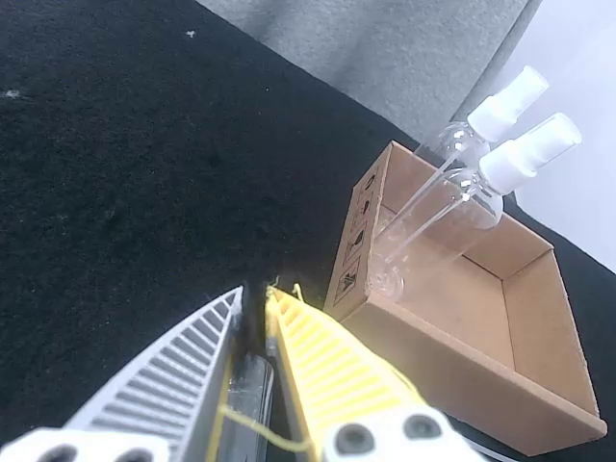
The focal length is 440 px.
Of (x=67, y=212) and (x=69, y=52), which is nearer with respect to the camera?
(x=67, y=212)

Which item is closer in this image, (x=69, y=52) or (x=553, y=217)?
(x=69, y=52)

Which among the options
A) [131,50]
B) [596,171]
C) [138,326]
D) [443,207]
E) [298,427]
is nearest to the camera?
[298,427]

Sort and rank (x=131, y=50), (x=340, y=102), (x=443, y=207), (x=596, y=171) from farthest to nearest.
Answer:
(x=596, y=171)
(x=340, y=102)
(x=131, y=50)
(x=443, y=207)

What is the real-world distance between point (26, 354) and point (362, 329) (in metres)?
0.15

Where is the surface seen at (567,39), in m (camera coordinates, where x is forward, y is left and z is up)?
(1.391, -0.858, 0.593)

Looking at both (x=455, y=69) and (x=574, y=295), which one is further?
(x=455, y=69)

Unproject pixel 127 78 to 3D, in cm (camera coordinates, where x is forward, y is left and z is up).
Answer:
(32.2, 12.5, 10.8)

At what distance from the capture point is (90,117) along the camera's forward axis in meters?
0.28

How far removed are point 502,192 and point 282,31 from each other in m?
0.42

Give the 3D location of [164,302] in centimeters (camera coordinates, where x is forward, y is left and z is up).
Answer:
(22.1, 6.8, -3.9)

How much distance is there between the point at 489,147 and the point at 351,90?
1.165 ft

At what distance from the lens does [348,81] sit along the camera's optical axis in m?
0.59

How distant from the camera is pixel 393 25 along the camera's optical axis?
54.1 centimetres

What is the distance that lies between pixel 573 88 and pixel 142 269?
4.912 ft

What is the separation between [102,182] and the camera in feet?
0.82

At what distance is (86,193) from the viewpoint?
241 millimetres

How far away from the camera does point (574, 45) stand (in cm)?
136.1

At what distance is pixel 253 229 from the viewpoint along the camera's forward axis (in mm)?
281

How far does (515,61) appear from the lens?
0.57m

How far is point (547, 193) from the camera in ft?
4.15

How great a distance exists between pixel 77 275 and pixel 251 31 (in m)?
0.44

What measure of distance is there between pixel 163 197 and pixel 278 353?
172 mm
